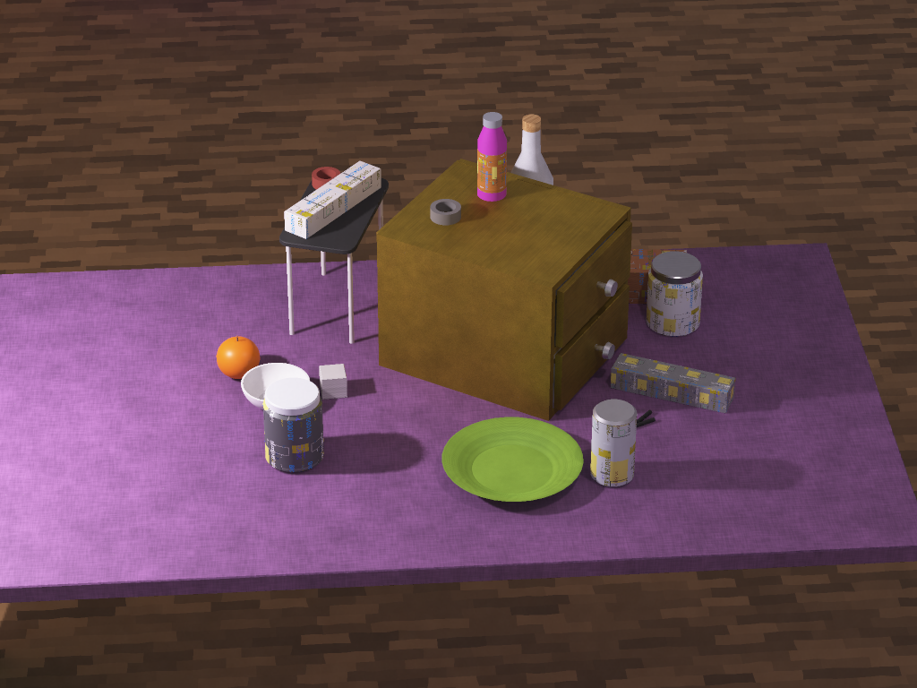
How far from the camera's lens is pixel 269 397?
13.326 ft

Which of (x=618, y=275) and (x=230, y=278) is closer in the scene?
(x=618, y=275)

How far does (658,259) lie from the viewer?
14.408ft

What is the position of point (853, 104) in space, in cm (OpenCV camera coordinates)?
(98.9, -59.9, 677.1)

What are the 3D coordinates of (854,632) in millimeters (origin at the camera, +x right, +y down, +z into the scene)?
(746, 543, 5093)

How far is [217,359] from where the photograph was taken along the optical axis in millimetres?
4296

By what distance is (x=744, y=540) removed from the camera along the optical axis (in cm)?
397.5

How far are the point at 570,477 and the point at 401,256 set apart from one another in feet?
1.461

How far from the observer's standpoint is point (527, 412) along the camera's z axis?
4.234 m

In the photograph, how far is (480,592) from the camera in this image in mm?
5189

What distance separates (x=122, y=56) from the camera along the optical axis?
6969mm

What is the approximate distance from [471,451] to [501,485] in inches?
3.61

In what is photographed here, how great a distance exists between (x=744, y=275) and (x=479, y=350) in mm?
583

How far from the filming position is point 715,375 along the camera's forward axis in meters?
4.255

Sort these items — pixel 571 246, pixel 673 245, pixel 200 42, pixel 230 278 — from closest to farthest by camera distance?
pixel 571 246
pixel 230 278
pixel 673 245
pixel 200 42

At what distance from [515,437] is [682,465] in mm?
261

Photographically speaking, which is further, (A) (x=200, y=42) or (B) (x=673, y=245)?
(A) (x=200, y=42)
